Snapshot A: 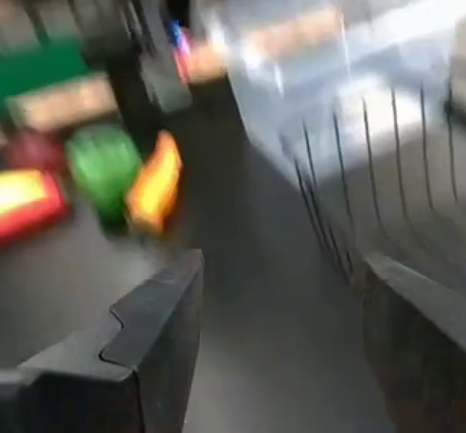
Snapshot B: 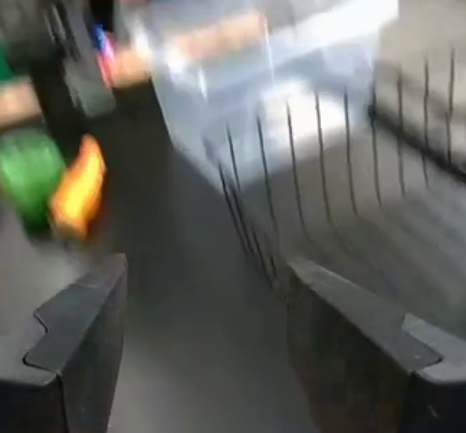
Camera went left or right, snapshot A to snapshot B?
right

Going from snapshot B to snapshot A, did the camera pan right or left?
left

